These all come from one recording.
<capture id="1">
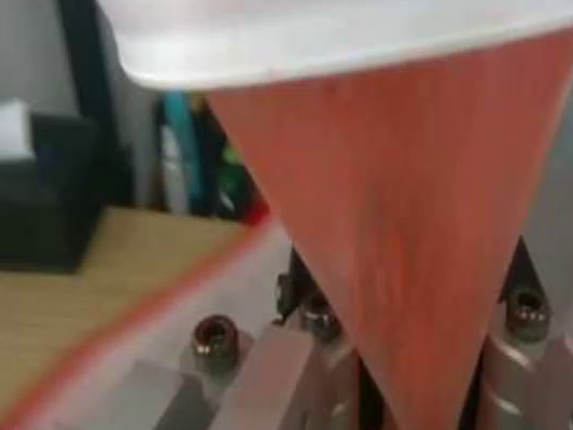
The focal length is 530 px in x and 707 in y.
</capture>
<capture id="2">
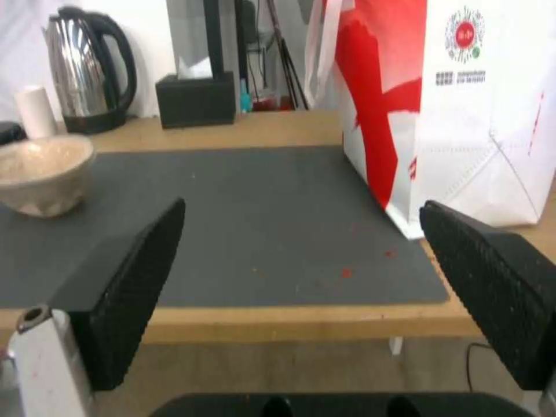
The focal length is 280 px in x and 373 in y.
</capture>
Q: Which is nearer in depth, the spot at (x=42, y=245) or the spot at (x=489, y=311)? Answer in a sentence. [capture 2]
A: Between the spot at (x=42, y=245) and the spot at (x=489, y=311), the one closer to the camera is the spot at (x=489, y=311).
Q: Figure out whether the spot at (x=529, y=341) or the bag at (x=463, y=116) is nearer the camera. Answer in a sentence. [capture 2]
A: Looking at the bag at (x=463, y=116) and the spot at (x=529, y=341), what sits nearer the lens is the spot at (x=529, y=341).
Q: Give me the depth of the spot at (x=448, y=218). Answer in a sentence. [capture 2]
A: From the lens, the spot at (x=448, y=218) is about 10.4 centimetres away.
